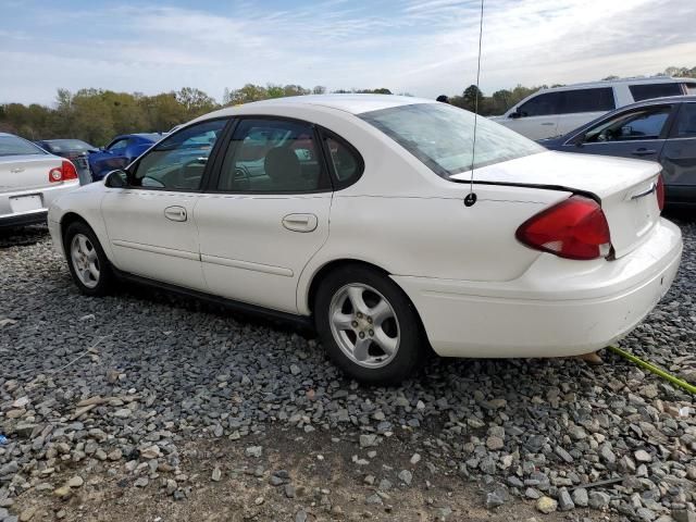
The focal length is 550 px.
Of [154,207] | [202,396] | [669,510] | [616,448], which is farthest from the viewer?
[154,207]

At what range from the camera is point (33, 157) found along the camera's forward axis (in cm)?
718

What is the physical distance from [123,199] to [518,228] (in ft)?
9.94

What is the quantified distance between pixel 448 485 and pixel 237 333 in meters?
1.97

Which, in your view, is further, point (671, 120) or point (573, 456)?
point (671, 120)

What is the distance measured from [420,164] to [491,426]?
1295 mm

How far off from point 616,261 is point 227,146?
2.35 m

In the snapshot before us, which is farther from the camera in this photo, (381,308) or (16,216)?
(16,216)

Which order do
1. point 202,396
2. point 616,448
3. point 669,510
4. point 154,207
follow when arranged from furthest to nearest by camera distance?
point 154,207, point 202,396, point 616,448, point 669,510

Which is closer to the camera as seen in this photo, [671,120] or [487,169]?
[487,169]

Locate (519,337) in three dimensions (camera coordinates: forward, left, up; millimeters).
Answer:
(2404, -754, -338)

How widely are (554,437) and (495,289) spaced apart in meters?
0.75

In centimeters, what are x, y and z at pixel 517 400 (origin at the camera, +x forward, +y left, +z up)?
(278, -86, -71)

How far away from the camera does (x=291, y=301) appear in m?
3.14

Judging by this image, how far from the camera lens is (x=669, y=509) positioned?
2.03 meters

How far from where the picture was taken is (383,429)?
8.57 ft

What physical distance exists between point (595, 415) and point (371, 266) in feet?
4.22

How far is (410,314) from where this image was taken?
265 cm

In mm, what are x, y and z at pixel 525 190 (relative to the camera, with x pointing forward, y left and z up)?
(2352, -766, 302)

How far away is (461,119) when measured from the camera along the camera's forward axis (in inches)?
133

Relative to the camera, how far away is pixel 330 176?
9.59 feet

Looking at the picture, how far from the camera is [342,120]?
2971 mm

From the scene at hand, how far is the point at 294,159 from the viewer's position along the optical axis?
10.3 feet
